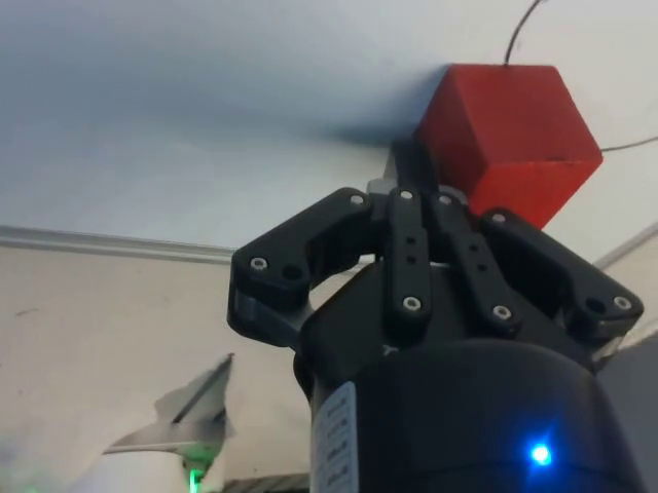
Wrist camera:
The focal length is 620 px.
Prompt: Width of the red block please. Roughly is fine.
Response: It's about 67mm across.

